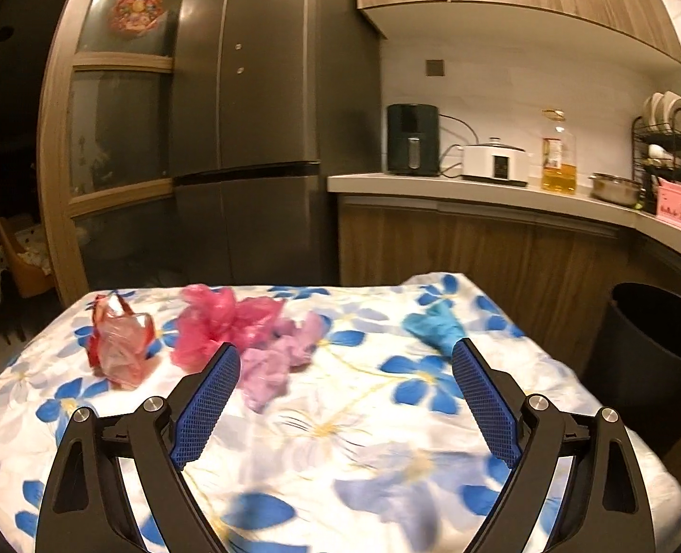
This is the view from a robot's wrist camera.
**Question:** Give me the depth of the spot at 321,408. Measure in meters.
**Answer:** Estimated at 0.219 meters.

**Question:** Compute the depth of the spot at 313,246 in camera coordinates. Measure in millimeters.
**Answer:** That's 867 millimeters.

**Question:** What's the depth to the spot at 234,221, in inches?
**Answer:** 37.2 inches, roughly.

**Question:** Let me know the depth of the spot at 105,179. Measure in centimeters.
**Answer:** It's roughly 82.8 centimeters from the lens.

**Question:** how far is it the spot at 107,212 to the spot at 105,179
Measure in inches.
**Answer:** Roughly 5.5 inches in a straight line.

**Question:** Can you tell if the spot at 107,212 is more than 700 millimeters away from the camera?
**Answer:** Yes

